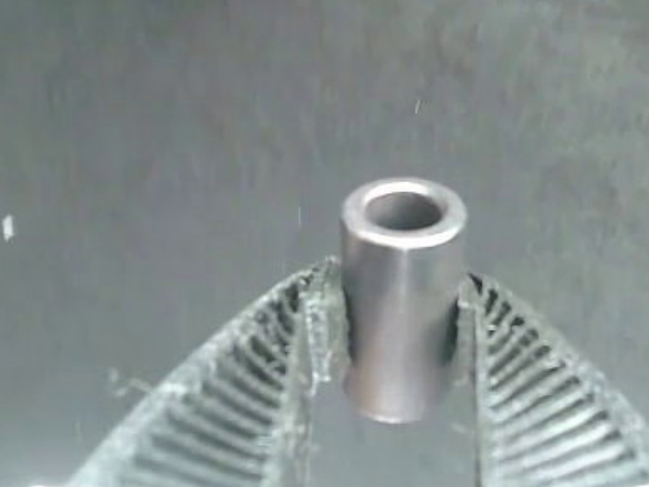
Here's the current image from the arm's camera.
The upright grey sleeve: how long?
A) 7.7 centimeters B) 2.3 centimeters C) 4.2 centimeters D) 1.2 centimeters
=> C
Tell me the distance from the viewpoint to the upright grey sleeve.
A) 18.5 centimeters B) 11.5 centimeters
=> B
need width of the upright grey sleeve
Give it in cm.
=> 1.8 centimeters
